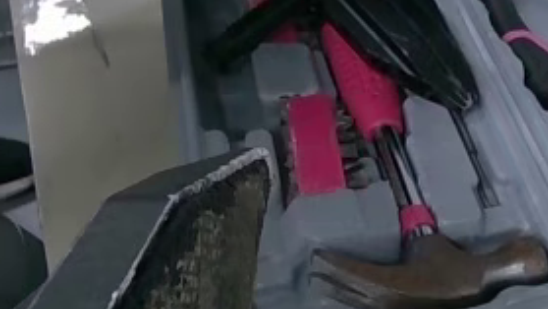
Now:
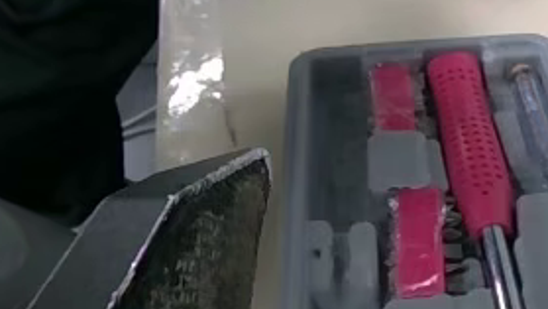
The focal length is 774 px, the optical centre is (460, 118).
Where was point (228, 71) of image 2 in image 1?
out of view
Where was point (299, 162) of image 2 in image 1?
[184, 77]
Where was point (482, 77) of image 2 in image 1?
out of view
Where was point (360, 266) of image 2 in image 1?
hidden
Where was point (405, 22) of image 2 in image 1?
out of view
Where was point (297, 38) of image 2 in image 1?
out of view
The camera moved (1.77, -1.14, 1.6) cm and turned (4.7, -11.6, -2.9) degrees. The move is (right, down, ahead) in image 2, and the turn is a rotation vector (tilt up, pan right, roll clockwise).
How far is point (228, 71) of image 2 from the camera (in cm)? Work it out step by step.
Same point in image 1: out of view, so can't triangulate
Depth ≈ 36.7 cm
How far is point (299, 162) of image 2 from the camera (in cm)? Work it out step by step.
Same point in image 1: (184, 77)
Lens distortion: small
Without the rotation = (184, 77) rotated by (-4.7, 11.6, 2.9) degrees = (352, 132)
Disparity in x = 352 − 299 = 53 px
Pixels from centre = 352 − 460 = -108 px
Depth = (focal length × move right − pixels from centre × move ahead) ÷ disparity = (774 × 1.77 − (-108) × 1.6) ÷ 53 = (1369.98 − (-172.8)) ÷ 53 = 1542.78 ÷ 53 = 29.1 cm
